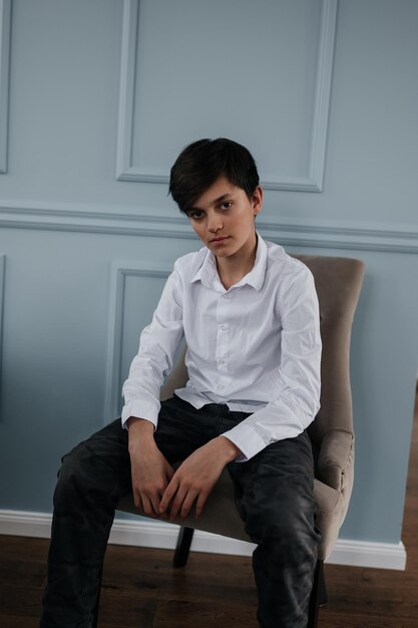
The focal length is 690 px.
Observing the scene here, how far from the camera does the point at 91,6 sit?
1757 millimetres

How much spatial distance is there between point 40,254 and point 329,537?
1061 mm

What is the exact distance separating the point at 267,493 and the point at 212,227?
532mm

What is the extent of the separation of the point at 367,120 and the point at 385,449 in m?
0.87

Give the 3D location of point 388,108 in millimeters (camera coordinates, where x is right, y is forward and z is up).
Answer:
(454, 1750, 519)

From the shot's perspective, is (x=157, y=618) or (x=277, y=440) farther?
(x=157, y=618)

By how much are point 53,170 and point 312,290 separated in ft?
2.62

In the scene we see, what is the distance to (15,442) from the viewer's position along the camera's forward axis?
196 centimetres

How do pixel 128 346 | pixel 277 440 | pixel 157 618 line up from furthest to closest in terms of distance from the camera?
pixel 128 346 > pixel 157 618 > pixel 277 440

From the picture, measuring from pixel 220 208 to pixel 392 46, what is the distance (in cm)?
70

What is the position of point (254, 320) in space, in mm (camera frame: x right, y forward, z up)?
(97, 1480, -14)

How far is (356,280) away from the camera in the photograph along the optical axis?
5.52ft

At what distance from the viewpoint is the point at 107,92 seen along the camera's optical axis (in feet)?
5.86

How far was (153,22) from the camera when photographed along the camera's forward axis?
1748mm

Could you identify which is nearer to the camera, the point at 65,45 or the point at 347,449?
the point at 347,449

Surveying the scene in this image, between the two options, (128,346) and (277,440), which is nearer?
(277,440)

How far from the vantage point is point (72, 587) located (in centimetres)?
123

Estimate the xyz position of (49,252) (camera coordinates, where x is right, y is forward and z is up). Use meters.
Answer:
(-0.43, 1.86, 0.17)

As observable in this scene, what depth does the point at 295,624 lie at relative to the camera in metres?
1.14

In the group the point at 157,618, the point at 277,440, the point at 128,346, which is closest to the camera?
the point at 277,440

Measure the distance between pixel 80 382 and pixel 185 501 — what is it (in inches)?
29.0

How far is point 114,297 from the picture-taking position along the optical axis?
6.09 feet

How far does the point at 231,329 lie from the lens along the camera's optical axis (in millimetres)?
1496
